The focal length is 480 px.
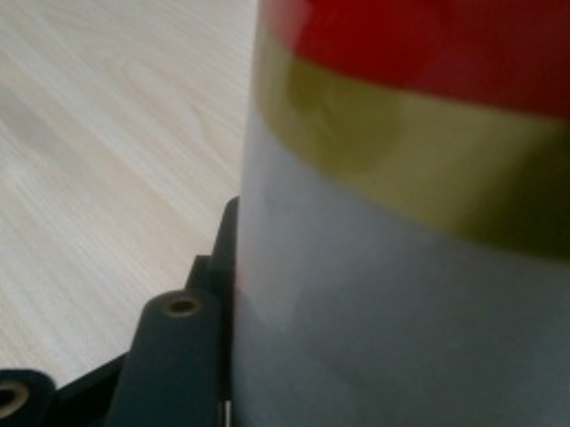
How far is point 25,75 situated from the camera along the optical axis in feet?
0.97

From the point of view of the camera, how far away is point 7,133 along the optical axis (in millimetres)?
251

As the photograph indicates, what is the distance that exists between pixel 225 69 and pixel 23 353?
0.26 m

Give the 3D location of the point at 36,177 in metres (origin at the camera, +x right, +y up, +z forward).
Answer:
(-0.122, 0.018, 0.232)

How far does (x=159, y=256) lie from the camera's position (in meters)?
0.21

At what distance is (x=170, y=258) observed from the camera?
8.43 inches

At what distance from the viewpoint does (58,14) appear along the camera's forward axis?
0.36 m

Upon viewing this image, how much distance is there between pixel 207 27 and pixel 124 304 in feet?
0.97

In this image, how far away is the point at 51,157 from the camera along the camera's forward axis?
24.5 cm

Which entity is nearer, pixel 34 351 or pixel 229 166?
pixel 34 351

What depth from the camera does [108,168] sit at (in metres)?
0.25

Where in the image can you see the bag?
[500, 205]

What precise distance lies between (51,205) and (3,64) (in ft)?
0.46

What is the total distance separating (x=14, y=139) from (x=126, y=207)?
0.08 metres

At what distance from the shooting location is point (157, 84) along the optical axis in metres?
0.32

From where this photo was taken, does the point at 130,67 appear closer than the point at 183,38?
Yes

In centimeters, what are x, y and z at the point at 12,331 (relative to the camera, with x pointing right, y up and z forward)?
(-9.9, -4.3, 17.2)

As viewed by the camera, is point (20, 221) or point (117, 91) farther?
point (117, 91)
